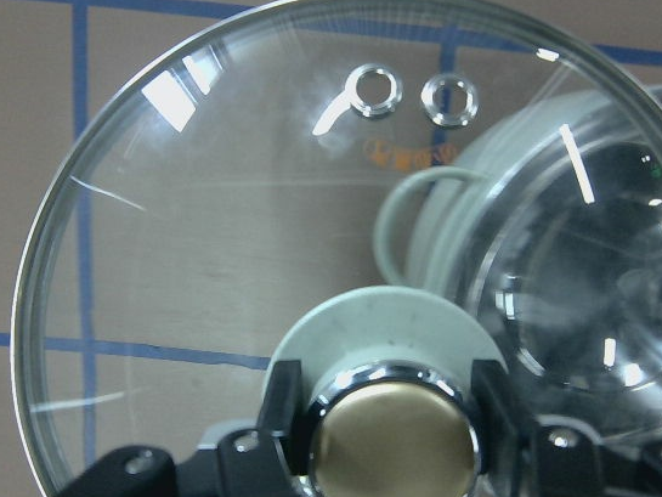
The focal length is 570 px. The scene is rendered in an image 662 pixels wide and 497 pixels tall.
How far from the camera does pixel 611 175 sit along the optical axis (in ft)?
0.65

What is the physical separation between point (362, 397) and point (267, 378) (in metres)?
0.04

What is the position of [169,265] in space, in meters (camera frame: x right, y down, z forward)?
(-0.114, 0.012, 0.407)

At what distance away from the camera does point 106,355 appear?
1.377 ft

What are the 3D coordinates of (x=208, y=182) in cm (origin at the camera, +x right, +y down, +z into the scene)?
(-7.7, -4.1, 36.2)

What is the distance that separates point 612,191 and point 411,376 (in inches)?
4.78

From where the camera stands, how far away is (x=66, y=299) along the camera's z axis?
1.339 feet

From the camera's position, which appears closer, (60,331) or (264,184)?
(264,184)

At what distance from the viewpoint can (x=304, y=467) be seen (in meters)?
0.13

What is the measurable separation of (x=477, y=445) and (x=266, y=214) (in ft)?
0.92

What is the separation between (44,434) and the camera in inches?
7.76

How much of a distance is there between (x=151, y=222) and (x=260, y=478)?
31.8 centimetres

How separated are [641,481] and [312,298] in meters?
0.32

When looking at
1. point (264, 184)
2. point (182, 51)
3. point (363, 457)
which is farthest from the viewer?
point (264, 184)

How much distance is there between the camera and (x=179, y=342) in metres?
0.42

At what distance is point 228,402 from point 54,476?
0.773 feet

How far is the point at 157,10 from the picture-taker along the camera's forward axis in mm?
371

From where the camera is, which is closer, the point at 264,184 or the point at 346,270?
the point at 264,184

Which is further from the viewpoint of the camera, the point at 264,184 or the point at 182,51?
the point at 264,184

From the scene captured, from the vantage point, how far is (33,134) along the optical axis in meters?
0.39

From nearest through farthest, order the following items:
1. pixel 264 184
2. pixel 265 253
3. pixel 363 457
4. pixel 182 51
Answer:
1. pixel 363 457
2. pixel 182 51
3. pixel 264 184
4. pixel 265 253

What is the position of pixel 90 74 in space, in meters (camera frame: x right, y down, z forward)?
(-0.159, -0.115, 0.381)

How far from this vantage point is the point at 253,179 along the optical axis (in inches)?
13.96
